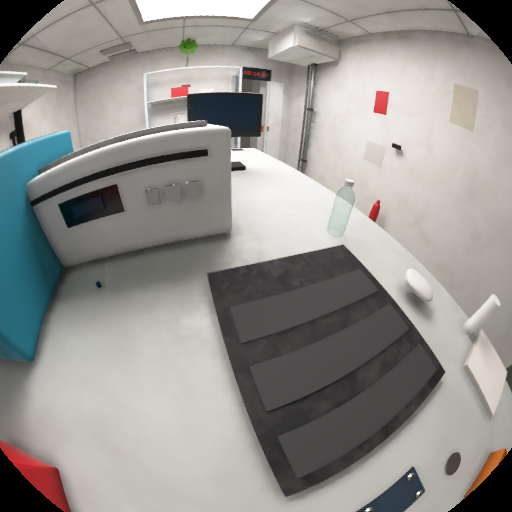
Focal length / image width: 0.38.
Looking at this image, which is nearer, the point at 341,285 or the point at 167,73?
the point at 341,285

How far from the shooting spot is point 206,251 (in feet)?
1.950

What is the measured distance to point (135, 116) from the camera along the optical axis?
8.707 ft

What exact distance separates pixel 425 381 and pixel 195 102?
1618mm

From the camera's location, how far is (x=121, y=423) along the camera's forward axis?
0.663 ft

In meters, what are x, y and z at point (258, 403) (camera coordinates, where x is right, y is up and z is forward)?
(0.004, -0.248, 0.259)

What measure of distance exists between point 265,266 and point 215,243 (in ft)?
0.679

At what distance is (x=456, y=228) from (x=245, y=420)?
2416 millimetres

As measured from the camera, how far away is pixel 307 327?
378mm

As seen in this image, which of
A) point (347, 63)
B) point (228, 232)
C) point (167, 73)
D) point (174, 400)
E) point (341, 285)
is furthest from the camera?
point (167, 73)

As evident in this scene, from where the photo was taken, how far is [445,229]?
1.368 meters

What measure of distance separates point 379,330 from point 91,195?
835mm

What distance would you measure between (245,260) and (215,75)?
432.8 cm

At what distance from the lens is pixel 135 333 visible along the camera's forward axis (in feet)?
1.189

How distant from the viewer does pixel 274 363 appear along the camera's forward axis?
314mm

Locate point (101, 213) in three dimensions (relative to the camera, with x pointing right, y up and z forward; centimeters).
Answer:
(-46.4, 12.8, 44.0)

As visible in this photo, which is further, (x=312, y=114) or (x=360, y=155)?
(x=312, y=114)

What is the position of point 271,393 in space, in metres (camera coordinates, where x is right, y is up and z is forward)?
(0.026, -0.234, 0.270)

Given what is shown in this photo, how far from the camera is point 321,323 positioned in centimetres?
38.5

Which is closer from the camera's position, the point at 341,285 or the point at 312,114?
the point at 341,285

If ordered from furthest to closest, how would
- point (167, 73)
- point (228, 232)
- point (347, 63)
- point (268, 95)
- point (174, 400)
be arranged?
point (268, 95) > point (167, 73) > point (347, 63) > point (228, 232) > point (174, 400)

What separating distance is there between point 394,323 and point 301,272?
11.21 inches

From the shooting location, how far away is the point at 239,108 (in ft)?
3.388
